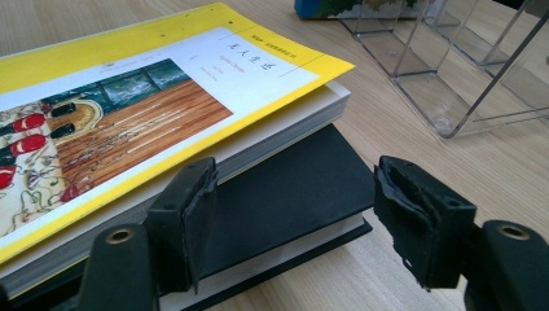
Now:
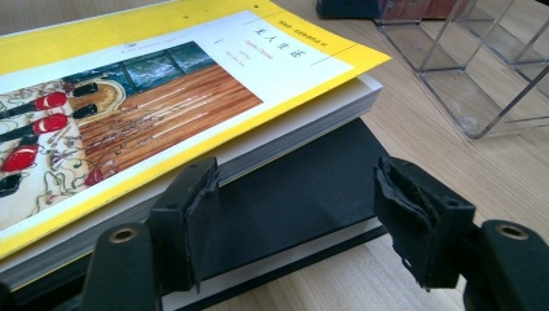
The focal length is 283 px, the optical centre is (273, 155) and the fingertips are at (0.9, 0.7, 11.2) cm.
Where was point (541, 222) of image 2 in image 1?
[514, 215]
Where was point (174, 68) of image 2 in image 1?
[150, 85]
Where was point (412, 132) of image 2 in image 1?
[388, 135]
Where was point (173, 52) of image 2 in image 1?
[149, 70]
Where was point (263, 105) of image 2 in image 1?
[233, 117]
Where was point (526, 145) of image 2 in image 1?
[496, 142]
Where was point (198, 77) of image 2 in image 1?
[173, 92]
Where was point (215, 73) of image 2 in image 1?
[189, 88]
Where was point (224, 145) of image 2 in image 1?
[195, 157]
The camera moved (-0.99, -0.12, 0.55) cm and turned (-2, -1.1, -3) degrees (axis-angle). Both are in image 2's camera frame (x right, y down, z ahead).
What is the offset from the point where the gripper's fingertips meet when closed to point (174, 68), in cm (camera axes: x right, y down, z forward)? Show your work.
In image 1: (150, 85)
Lens distortion: small
Corrected for the turn = (150, 85) rotated by (2, 1.1, 3) degrees = (159, 69)
Shift in x = 159 − 174 = -15 px
Pixels from centre = 159 − 273 = -114 px
Depth = (focal length × move right − pixels from centre × move ahead) ÷ shift = (283 × (-0.99) − (-114) × 0.55) ÷ (-15) = (-280.17 − (-62.7)) ÷ (-15) = -217.47 ÷ (-15) = 14.5 cm
Right of the camera = (x − centre x) × depth ÷ focal length = (174 − 273) × 14.5 ÷ 283 = -5.1 cm
Down from the camera = (y − centre y) × depth ÷ focal length = (68 − 155) × 14.5 ÷ 283 = -4.5 cm
Offset = (right, down, depth) − fingertips = (-5.1, -4.5, 14.5) − (0.9, 0.7, 11.2) = (-6.0, -5.2, 3.3) cm
Is that point where the fingertips would close? no
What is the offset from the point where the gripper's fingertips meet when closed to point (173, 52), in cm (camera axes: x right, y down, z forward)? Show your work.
In image 1: (149, 70)
Lens distortion: small
Corrected for the turn = (149, 70) rotated by (2, 1.1, 3) degrees = (159, 54)
Shift in x = 159 − 173 = -14 px
Pixels from centre = 159 − 273 = -114 px
Depth = (focal length × move right − pixels from centre × move ahead) ÷ shift = (283 × (-0.99) − (-114) × 0.55) ÷ (-14) = (-280.17 − (-62.7)) ÷ (-14) = -217.47 ÷ (-14) = 15.5 cm
Right of the camera = (x − centre x) × depth ÷ focal length = (173 − 273) × 15.5 ÷ 283 = -5.5 cm
Down from the camera = (y − centre y) × depth ÷ focal length = (52 − 155) × 15.5 ÷ 283 = -5.6 cm
Offset = (right, down, depth) − fingertips = (-5.5, -5.6, 15.5) − (0.9, 0.7, 11.2) = (-6.4, -6.3, 4.3) cm
Is that point where the fingertips would close? no
